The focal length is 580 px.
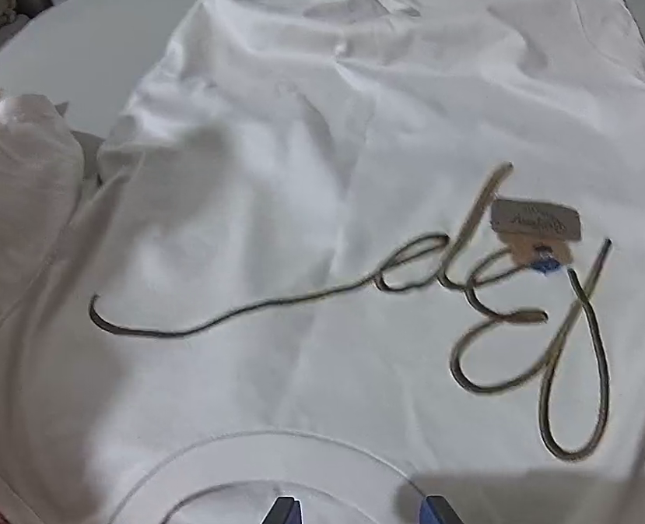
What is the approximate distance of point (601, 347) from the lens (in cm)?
22.5

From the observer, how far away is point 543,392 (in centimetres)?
21.7

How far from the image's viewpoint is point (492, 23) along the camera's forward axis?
407mm

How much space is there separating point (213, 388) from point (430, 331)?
97 mm

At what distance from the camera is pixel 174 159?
379 mm

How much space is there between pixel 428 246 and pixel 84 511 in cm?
20.5

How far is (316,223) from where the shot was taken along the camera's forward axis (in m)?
0.310

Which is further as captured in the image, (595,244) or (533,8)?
(533,8)

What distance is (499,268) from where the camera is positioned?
0.268 meters

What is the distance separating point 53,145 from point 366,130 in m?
0.208

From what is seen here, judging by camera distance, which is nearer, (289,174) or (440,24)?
(289,174)

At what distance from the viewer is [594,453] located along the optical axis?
19.5 cm

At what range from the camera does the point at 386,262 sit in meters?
0.281

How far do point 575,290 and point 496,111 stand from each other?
0.161m

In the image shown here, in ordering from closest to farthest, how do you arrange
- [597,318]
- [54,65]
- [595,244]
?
1. [597,318]
2. [595,244]
3. [54,65]

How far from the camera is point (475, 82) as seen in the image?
1.290 ft

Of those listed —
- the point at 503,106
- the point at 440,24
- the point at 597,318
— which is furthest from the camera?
the point at 440,24

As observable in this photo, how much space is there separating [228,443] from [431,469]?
82mm

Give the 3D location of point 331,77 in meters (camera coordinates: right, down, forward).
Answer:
(0.005, -0.140, 0.422)

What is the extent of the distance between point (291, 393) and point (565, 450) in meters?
0.113

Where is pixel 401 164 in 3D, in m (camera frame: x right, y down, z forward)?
(0.046, -0.058, 0.337)

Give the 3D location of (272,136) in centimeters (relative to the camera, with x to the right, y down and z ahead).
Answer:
(-3.3, -8.4, 38.0)

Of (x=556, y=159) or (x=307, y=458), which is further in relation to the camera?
(x=556, y=159)
